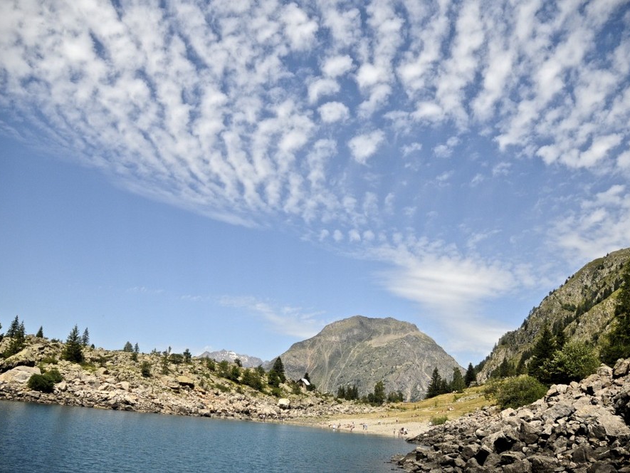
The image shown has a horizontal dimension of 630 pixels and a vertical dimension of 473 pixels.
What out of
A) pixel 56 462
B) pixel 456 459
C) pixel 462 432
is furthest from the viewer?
pixel 462 432

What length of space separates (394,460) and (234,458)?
2396 centimetres

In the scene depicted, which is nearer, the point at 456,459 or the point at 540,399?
the point at 456,459

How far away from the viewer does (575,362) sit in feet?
262

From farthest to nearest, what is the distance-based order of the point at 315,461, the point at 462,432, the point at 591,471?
the point at 462,432 → the point at 315,461 → the point at 591,471

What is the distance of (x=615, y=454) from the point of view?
33.7 m

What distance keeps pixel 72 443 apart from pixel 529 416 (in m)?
53.2

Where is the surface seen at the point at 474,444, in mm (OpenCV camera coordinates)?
(19271, 25109, 51744)

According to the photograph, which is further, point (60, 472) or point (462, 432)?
point (462, 432)

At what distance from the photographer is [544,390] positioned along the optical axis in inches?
3141

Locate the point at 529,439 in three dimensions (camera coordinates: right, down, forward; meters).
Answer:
(21.59, 20.43, 43.15)

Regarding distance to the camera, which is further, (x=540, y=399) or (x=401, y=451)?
(x=401, y=451)

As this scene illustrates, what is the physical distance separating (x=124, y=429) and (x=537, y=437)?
59279 mm

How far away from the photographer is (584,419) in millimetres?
40698

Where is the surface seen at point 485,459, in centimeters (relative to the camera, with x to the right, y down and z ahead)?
(1794, 2348, 4514)

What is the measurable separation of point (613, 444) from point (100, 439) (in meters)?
56.4

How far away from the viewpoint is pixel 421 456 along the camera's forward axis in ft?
194

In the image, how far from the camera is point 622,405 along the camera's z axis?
39458mm

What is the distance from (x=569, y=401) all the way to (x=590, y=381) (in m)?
6.87

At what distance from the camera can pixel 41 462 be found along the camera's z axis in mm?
37516

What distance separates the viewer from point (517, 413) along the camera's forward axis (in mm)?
59375

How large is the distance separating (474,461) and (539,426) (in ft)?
25.4

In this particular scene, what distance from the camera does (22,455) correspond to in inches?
1532
